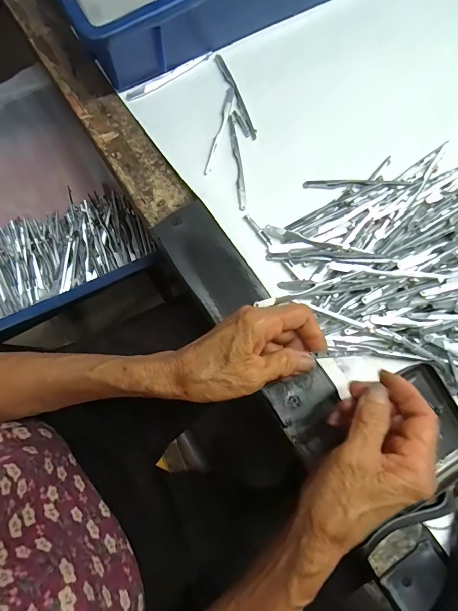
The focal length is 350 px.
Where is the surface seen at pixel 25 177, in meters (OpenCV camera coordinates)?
(-0.309, -0.194, 0.525)

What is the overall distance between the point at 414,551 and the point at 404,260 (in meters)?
0.25

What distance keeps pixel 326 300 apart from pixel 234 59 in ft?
0.90

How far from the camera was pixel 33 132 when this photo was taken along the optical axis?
0.51m

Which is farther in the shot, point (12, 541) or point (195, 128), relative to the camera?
point (195, 128)

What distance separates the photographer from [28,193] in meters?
0.53

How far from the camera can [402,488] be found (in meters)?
0.21

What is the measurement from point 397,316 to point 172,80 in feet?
1.08

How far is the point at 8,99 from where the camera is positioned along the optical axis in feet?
1.51

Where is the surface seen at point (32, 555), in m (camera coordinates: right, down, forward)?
(-0.126, 0.160, 0.223)

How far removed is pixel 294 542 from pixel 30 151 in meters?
0.59

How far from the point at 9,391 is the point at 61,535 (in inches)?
4.31

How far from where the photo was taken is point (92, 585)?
23.6 centimetres

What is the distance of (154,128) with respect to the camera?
1.147ft

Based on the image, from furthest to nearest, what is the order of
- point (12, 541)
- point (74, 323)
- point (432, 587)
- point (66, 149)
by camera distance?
point (66, 149)
point (74, 323)
point (432, 587)
point (12, 541)

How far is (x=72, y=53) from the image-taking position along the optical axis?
0.37 metres

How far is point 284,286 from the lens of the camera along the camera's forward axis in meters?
0.32

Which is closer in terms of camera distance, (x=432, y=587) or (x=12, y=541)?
(x=12, y=541)

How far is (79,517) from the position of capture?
0.27 meters

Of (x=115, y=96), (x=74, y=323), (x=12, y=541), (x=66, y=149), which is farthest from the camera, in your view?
(x=66, y=149)

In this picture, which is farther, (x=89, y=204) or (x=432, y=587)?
(x=89, y=204)

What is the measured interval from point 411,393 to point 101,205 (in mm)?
439

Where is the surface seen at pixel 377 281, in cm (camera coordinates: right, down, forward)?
(13.1, -2.1, 30.7)
